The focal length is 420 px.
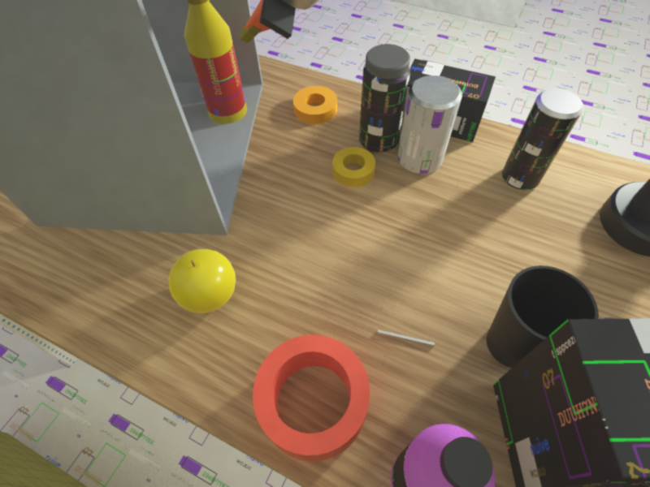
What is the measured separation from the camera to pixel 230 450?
1.018 metres

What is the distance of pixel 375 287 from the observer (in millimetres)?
515

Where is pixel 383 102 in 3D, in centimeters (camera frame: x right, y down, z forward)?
(7.8, -18.6, 55.7)

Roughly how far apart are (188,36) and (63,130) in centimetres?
22.9

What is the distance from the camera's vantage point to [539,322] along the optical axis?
45.4cm

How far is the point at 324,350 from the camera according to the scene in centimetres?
42.4

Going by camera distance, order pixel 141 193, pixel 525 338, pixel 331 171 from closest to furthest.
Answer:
pixel 525 338 < pixel 141 193 < pixel 331 171

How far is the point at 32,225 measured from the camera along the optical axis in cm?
57.9

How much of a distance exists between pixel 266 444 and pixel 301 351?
99mm

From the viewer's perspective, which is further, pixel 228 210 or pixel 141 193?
pixel 228 210

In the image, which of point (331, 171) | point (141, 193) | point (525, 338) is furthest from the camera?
point (331, 171)

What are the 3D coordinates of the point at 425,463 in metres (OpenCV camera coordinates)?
(0.070, 0.153, 0.293)

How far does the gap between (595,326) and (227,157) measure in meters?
0.509

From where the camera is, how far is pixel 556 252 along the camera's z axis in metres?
0.536

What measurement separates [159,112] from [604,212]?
1.797 feet

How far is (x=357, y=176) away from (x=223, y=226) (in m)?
0.196

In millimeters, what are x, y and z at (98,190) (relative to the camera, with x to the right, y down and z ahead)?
(-268, -63, 501)

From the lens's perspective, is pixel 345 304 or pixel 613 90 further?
pixel 613 90

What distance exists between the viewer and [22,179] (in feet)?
1.623

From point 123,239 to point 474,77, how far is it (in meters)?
0.542

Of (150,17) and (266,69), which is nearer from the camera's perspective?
(150,17)

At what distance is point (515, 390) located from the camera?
39.2 cm

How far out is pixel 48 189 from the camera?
50.7 cm
